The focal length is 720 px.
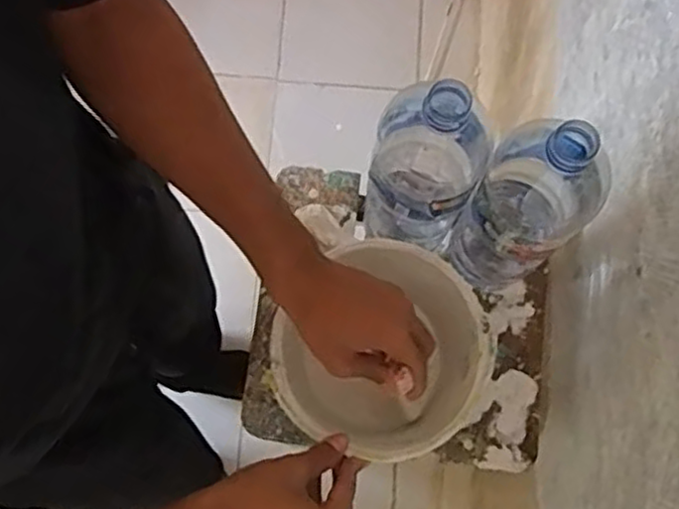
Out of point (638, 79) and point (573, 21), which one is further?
point (573, 21)

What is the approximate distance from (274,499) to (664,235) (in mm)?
374

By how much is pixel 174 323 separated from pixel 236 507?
294 mm

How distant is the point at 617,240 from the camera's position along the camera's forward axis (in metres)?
0.673

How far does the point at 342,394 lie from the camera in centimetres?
73.3

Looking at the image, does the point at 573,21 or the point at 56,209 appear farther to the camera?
the point at 573,21

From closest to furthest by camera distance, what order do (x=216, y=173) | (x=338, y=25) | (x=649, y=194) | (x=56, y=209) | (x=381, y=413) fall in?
(x=56, y=209) → (x=216, y=173) → (x=649, y=194) → (x=381, y=413) → (x=338, y=25)

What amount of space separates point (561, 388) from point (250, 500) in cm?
43.8

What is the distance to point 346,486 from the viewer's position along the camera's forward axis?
1.825ft

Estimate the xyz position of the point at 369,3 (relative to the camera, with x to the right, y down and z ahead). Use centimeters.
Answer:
(7.1, -58.7, 166.4)

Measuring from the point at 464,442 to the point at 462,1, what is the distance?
121.8 cm

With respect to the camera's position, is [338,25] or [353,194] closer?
[353,194]

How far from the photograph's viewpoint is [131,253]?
0.545 m

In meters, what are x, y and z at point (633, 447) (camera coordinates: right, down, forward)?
(0.243, 0.160, 0.596)

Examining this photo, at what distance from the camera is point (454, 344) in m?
0.650

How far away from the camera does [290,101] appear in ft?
5.247

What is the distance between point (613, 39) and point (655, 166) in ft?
0.701

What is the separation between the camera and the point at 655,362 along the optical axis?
571 mm

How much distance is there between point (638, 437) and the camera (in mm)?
592

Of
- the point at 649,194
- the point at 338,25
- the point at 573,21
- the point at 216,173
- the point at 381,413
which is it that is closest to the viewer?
the point at 216,173

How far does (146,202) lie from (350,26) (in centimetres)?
120.0

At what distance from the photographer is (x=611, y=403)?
64.5 centimetres

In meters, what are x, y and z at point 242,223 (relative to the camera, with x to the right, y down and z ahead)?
(-0.069, -0.022, 0.511)
